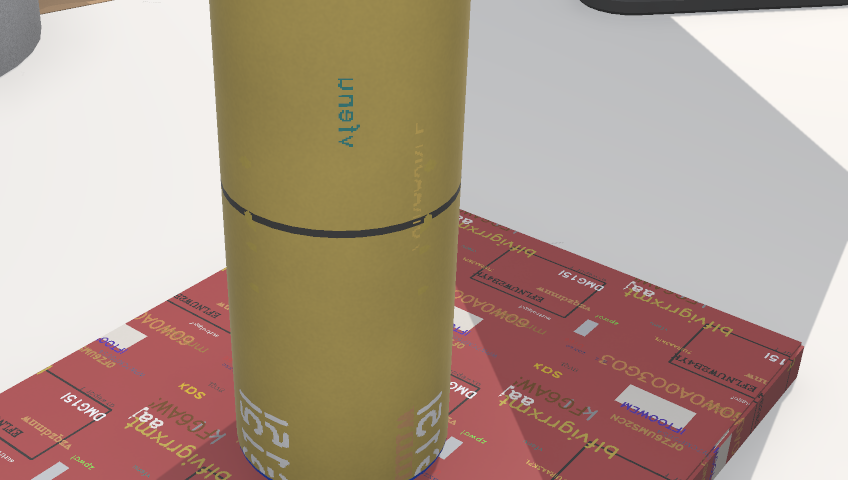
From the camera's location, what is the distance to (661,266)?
1.305ft

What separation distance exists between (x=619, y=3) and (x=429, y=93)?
1.338 feet

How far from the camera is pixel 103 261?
15.33 inches

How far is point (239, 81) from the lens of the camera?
0.746ft

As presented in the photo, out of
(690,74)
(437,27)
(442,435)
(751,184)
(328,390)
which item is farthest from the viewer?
(690,74)

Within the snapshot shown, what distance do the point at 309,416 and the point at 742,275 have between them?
19.1 centimetres

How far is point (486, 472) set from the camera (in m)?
0.288

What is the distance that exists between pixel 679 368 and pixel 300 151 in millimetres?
149

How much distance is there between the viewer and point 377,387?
0.258 meters

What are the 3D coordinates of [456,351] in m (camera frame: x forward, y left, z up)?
(0.331, -0.009, -0.032)

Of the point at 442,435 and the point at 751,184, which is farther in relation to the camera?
the point at 751,184

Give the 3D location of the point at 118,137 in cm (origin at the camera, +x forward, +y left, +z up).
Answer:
(47.1, 12.4, 4.1)

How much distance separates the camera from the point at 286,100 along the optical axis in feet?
0.730

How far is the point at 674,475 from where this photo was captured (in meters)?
0.289

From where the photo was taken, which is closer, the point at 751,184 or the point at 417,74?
the point at 417,74

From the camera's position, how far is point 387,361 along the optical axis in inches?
10.05

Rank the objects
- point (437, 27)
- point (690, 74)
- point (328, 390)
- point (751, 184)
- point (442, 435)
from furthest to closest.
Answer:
1. point (690, 74)
2. point (751, 184)
3. point (442, 435)
4. point (328, 390)
5. point (437, 27)

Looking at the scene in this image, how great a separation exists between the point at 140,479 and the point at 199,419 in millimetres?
25

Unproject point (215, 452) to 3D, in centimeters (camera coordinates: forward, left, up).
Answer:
(29.1, 5.2, -5.3)

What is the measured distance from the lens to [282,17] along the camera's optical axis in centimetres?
21.4

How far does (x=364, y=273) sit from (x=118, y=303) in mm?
153

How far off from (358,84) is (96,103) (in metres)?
0.308
